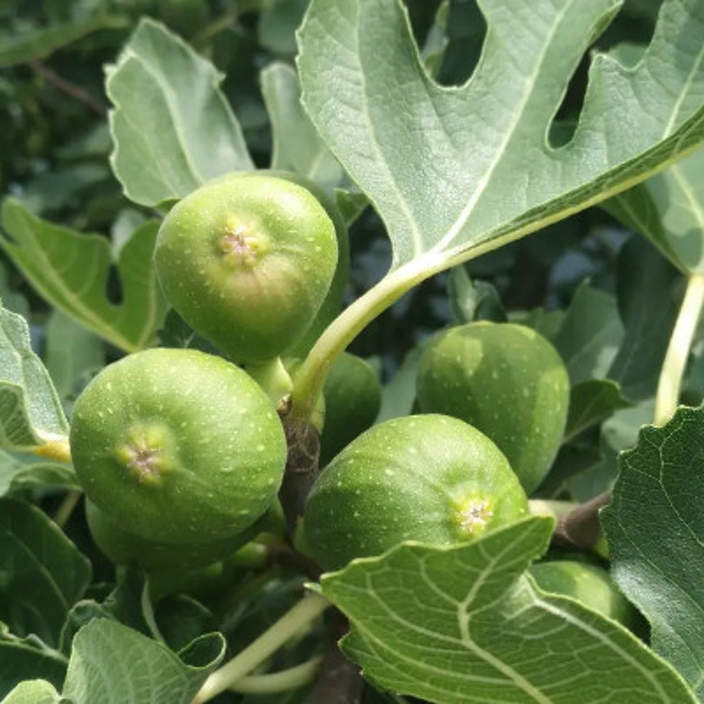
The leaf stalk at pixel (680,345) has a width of 0.005 metres.
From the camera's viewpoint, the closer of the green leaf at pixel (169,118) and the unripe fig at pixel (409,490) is the unripe fig.
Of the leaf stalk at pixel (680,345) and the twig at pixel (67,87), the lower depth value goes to the leaf stalk.
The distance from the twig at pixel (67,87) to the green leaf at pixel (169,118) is 0.261 metres.
